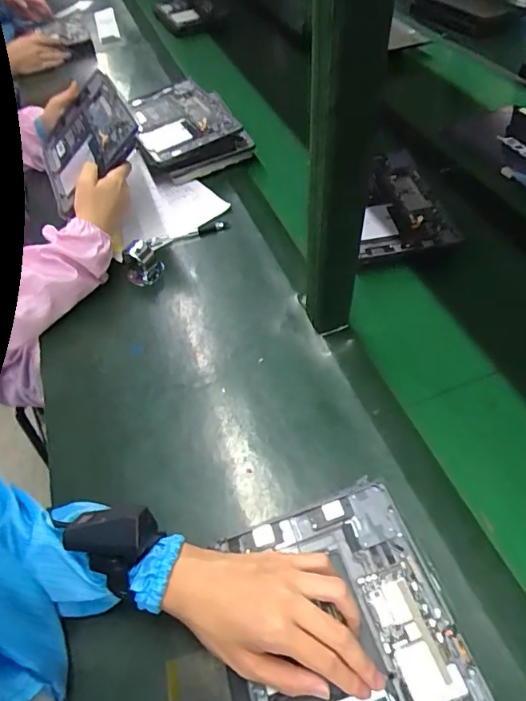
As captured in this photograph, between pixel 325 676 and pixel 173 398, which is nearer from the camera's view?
pixel 325 676

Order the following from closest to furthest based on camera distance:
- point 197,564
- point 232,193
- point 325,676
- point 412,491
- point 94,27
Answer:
point 325,676 → point 197,564 → point 412,491 → point 232,193 → point 94,27

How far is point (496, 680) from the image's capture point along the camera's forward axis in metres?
0.366

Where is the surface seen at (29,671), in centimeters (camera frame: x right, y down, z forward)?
(-17.1, 23.5, 34.1)

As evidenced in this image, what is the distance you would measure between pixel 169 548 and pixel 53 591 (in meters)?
0.108

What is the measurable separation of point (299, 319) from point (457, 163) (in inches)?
18.88

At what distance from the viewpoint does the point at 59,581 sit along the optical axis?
0.391 metres

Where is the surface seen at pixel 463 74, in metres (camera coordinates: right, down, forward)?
(0.475, -0.655, 1.104)

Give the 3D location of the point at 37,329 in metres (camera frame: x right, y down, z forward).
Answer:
(-0.321, -0.030, 0.664)

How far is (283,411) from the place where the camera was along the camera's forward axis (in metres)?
0.550

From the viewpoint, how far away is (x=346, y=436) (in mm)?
512

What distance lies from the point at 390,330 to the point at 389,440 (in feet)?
0.647

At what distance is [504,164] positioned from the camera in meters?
0.817

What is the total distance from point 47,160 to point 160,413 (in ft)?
2.028

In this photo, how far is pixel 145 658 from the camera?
0.408 m

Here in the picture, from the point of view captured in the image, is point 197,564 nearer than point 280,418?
Yes

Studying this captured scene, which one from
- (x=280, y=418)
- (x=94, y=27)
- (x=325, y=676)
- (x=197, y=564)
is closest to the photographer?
(x=325, y=676)

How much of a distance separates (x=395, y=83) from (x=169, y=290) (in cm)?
87.6

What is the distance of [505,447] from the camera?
495mm

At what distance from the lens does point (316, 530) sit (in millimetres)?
420

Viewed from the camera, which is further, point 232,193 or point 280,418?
point 232,193

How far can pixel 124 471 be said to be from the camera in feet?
1.703

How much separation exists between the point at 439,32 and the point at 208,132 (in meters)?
0.797
